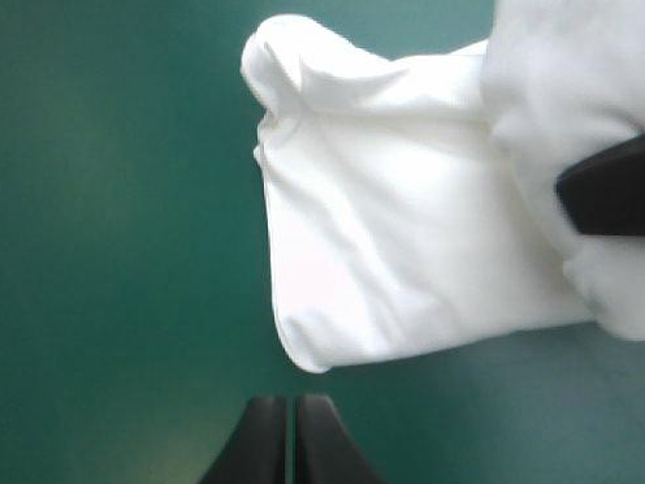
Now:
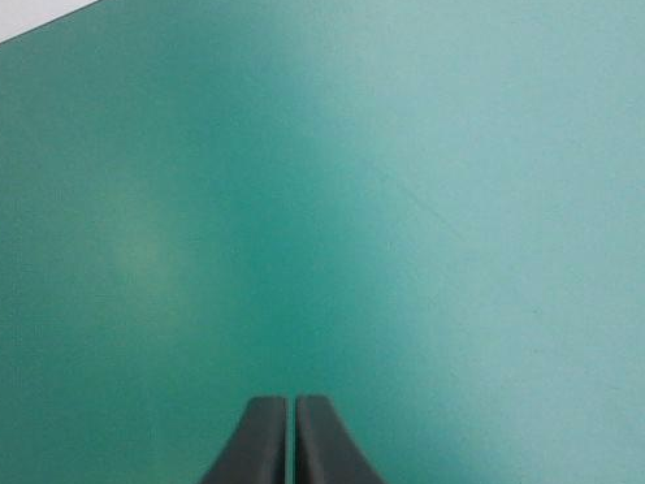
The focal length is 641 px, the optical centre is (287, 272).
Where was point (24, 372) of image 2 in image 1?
out of view
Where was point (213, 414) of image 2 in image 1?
[135, 412]
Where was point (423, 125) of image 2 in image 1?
[377, 33]
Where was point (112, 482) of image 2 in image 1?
out of view
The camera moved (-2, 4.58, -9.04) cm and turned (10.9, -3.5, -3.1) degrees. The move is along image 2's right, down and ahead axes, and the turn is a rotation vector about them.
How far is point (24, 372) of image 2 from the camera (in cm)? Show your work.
In image 1: out of view, so can't triangulate
Depth by eye ≈ 48.8 cm
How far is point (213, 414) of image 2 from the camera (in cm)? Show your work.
In image 1: (135, 412)
Lens distortion: small
Without the rotation = (135, 412) rotated by (-10.9, 3.5, 3.1) degrees = (157, 536)
Disparity in y = 536 - 414 = 122 px
Pixels from centre = 536 - 272 = 264 px
Depth = (focal length · move down - pixels from centre · move ahead) / disparity = (641 · 4.58 - 264 · (-9.04)) / 122 = (2935.78 - (-2386.56)) / 122 = 5322.34 / 122 = 43.6 cm
